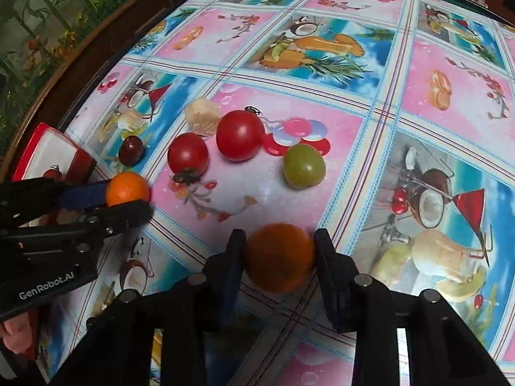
1. In the real world, how wide is the fruit located at [279, 253]?
1) 3.2 centimetres 2) 5.8 centimetres
1
